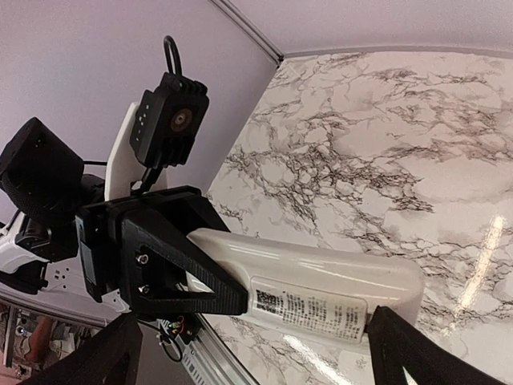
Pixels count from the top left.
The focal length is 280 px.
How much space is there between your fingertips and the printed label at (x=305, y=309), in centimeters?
2.9 cm
